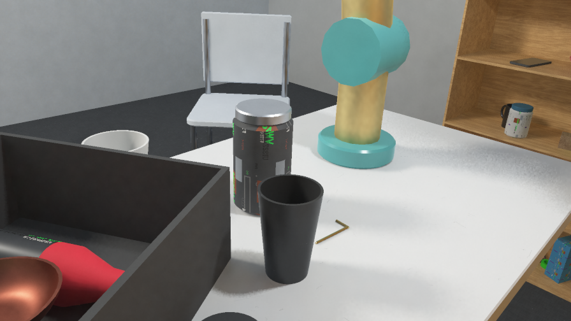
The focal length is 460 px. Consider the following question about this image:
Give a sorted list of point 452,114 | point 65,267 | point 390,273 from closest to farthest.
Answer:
point 65,267, point 390,273, point 452,114

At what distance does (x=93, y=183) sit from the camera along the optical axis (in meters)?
0.55

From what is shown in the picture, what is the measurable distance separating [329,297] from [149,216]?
23.1cm

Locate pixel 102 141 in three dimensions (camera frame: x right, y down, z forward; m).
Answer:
(-0.260, -0.027, 0.653)

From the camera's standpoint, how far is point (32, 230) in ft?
1.89

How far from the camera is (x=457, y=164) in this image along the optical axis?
2.698 ft

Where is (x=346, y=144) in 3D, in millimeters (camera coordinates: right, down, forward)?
(105, -27, 792)

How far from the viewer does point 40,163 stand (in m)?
0.56

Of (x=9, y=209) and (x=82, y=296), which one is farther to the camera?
(x=9, y=209)

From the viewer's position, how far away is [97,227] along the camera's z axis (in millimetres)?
575

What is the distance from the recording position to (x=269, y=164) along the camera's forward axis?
600 mm

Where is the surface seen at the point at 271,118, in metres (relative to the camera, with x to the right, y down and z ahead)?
(-0.018, -0.053, 0.577)

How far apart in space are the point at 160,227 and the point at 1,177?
21.0 cm

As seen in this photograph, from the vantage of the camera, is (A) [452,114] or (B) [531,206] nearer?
(B) [531,206]

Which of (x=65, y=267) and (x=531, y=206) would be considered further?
(x=531, y=206)

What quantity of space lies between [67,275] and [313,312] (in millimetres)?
240

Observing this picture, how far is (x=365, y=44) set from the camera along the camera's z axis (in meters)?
0.70

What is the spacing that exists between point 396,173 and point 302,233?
0.35 metres

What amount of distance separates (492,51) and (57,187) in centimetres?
177.1

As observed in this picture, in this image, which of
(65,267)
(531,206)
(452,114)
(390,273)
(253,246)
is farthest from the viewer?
(452,114)

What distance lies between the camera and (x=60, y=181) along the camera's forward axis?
1.840 ft

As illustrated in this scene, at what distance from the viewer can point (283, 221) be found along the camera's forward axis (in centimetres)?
46.5

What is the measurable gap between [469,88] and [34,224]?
5.717ft
